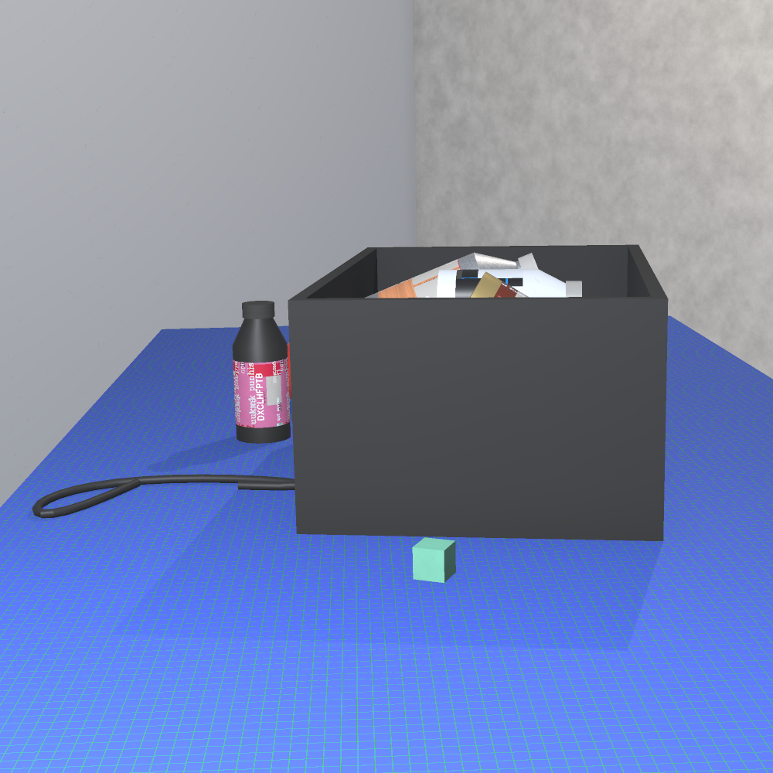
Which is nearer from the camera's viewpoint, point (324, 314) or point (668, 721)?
point (668, 721)

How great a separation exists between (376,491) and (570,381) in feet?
0.52

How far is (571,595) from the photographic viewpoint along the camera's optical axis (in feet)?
2.70

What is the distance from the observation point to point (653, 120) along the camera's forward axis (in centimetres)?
366.3

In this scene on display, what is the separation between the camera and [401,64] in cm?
430.1

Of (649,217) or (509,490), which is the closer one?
(509,490)

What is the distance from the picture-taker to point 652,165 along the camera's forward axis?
12.105 ft

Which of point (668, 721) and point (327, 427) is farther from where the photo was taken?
point (327, 427)

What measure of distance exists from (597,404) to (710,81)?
2816 millimetres

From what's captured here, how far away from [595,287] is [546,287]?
0.20 meters

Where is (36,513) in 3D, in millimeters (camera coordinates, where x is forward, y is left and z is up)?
(1012, 267, -97)

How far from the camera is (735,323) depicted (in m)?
3.56

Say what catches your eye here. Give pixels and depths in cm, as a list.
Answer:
- block (434, 560): 85.1 cm

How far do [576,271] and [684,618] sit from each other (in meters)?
0.54

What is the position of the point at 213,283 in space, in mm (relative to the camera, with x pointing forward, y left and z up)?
(3929, 511, 305)

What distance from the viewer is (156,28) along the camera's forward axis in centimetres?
368.9

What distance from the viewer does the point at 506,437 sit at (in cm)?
92.4

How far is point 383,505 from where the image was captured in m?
0.95
